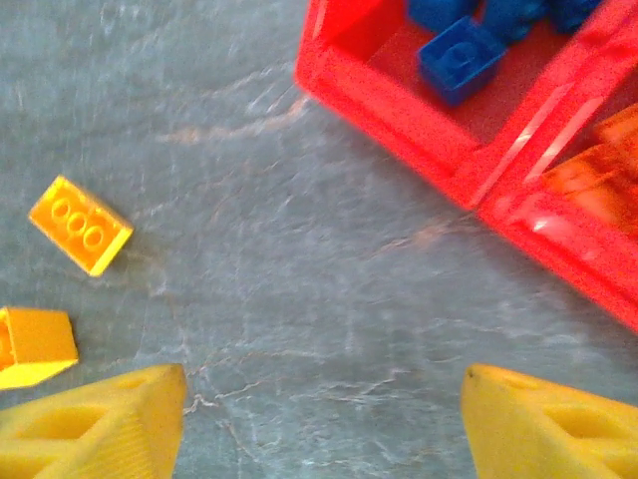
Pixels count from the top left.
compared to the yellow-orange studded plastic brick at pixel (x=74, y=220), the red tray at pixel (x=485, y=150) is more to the right in this shot.
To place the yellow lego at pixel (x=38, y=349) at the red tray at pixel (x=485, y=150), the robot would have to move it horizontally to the right in the image.
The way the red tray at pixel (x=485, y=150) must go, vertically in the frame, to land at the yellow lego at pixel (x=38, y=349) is down.
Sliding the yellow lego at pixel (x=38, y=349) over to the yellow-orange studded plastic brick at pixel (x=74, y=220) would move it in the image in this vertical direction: up.
